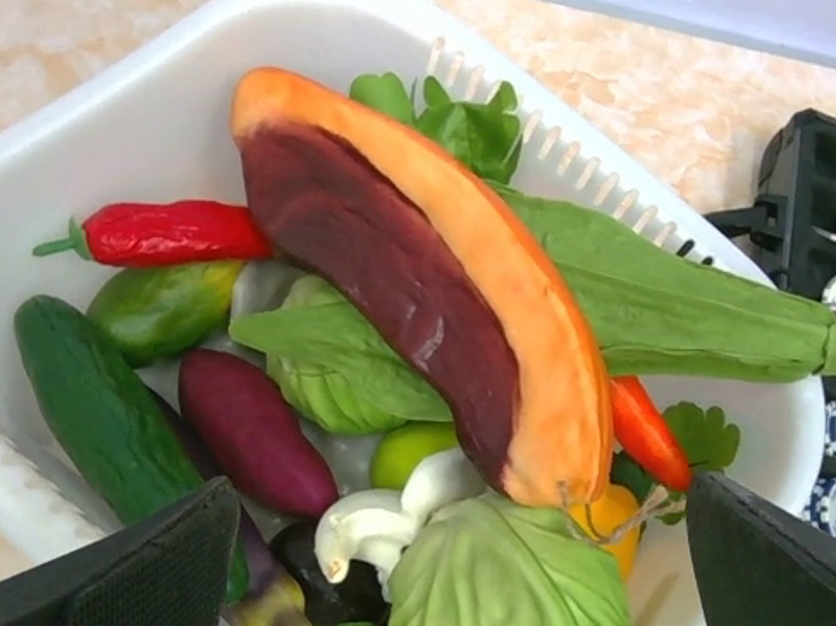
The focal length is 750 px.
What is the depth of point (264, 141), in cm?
35.1
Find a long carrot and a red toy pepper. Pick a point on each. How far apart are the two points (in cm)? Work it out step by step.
Long carrot: pixel (639, 427), depth ≈ 37.7 cm
Red toy pepper: pixel (133, 234), depth ≈ 33.8 cm
Offset in the image plane ≈ 25.6 cm
Depth offset = 37.7 − 33.8 = 3.9 cm
Total distance = √(offset in the image plane² + depth offset²) = √(25.6² + 3.9²) = 25.9 cm
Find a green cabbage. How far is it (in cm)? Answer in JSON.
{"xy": [506, 592], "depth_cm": 27.0}
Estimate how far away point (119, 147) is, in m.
0.330
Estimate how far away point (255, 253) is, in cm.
37.5
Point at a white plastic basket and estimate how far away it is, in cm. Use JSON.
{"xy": [128, 140], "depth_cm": 33.2}
